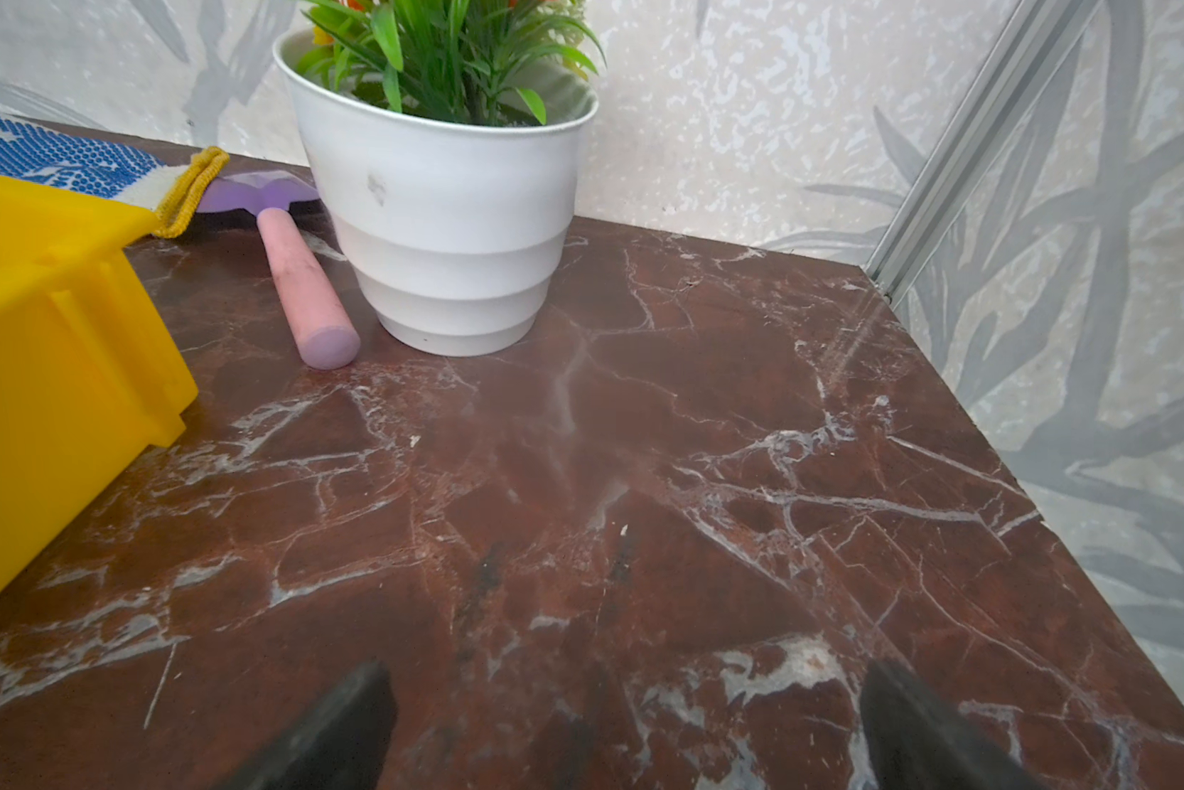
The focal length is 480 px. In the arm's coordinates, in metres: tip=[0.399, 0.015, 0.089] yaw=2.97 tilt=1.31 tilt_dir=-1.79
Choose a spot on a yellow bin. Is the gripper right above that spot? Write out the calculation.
Yellow bin: at (77, 387)
Going straight down, the gripper lands at: (582, 786)
Offset right in the picture: about -0.182 m
Offset up in the picture: about 0.086 m
Picture right, in the arm's axes = (cos(yaw), sin(yaw)) = (cos(2.97), sin(2.97)) = (-0.985, 0.171)
Picture up, in the arm's axes = (-sin(yaw), cos(yaw)) = (-0.171, -0.985)
Move = offset right * picture right + offset up * picture up = -0.182 * (-0.985, 0.171) + 0.086 * (-0.171, -0.985) = (0.165, -0.116) m
Target = tip + move = (0.399, 0.015) + (0.165, -0.116) = (0.564, -0.101) m
Distance to move = sqrt(0.165^2 + (-0.116)^2) = 0.202 m
Lined up (within 0.02 m)? 0.202 >= 0.02, so no
